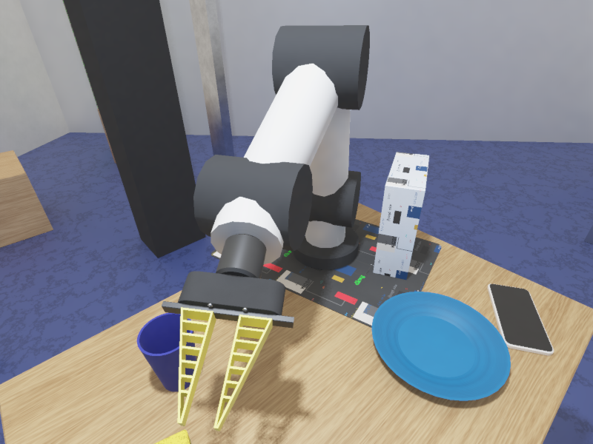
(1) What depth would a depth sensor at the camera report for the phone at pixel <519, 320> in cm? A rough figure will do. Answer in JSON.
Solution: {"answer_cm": 55}
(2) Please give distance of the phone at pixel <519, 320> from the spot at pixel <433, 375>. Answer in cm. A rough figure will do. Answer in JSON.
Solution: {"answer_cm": 20}
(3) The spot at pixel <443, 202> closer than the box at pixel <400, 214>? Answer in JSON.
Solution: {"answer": false}
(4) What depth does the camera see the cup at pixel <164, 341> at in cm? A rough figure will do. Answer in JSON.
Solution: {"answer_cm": 48}
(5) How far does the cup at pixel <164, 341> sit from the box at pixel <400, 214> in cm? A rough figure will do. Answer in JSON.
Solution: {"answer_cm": 42}
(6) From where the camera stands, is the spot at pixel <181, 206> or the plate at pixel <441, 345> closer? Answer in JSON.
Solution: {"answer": "plate at pixel <441, 345>"}
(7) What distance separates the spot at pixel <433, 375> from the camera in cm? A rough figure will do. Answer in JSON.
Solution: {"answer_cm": 48}
